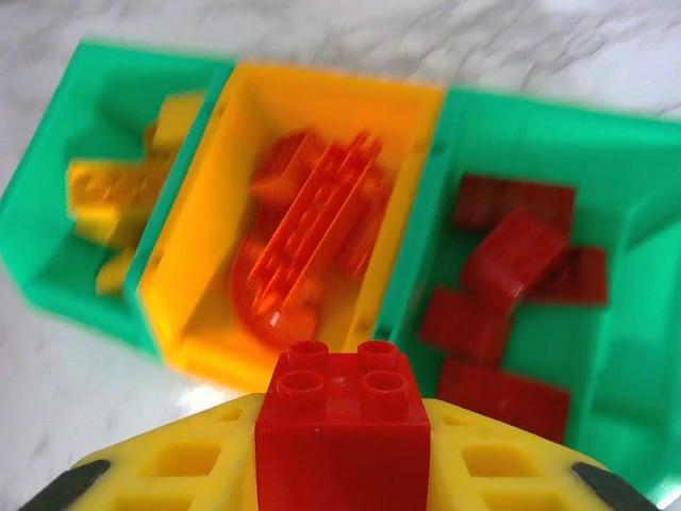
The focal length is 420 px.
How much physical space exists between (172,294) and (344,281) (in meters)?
0.099

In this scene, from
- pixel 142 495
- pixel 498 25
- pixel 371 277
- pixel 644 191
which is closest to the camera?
pixel 142 495

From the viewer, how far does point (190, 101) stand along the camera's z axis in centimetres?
26.4

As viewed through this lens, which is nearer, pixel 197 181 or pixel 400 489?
pixel 400 489

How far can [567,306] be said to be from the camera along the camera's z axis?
0.773 ft

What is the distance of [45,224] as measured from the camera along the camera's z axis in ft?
0.899

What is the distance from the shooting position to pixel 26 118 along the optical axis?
381mm

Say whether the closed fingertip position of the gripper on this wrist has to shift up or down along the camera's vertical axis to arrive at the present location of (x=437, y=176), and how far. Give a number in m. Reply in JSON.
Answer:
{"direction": "up", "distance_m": 0.074}

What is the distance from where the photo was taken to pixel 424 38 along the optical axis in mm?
305

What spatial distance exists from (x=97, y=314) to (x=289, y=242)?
0.438 ft

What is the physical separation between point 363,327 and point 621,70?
242 millimetres

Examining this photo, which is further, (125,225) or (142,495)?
(125,225)

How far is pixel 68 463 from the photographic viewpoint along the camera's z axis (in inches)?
11.19

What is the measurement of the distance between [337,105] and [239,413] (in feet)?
0.620

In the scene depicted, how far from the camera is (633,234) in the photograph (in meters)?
0.225

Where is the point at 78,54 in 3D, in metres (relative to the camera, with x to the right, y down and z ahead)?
(-0.169, -0.132, 0.268)

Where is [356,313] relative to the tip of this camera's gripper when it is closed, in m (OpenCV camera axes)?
(0.007, -0.012, 0.092)

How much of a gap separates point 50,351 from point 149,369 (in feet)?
0.289

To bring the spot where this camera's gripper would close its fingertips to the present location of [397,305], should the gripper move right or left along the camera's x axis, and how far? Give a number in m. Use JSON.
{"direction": "right", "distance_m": 0.024}

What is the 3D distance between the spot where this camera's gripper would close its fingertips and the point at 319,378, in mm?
20

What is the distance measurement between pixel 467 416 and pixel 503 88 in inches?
10.33

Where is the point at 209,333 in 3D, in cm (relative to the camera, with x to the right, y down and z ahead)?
(-8.0, 4.5, 25.4)

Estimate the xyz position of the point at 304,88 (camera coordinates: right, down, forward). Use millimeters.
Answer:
(-19, -92, 226)

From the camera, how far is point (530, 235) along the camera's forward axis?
210mm

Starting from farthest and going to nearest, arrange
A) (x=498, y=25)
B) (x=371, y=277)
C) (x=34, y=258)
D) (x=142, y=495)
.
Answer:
(x=498, y=25)
(x=34, y=258)
(x=371, y=277)
(x=142, y=495)

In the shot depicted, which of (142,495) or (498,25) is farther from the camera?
(498,25)

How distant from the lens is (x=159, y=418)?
0.277 meters
